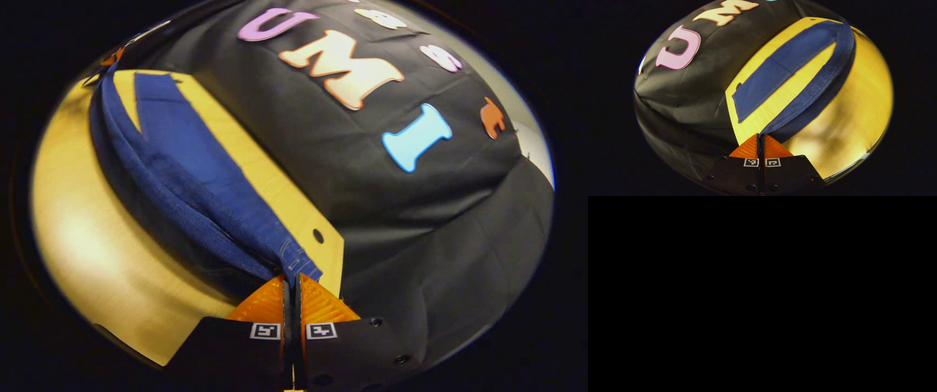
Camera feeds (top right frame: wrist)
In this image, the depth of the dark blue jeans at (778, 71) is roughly 32.3 centimetres.
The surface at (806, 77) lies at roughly 23.8 centimetres from the camera.
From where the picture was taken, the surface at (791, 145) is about 19.5 centimetres away.
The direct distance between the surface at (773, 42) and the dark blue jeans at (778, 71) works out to 31.5 centimetres.
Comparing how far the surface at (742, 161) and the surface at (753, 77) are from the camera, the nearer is the surface at (742, 161).
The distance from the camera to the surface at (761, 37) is 45.0 centimetres.
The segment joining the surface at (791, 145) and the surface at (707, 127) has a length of 74.2 centimetres.
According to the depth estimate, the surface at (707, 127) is 64.1 centimetres from the camera.
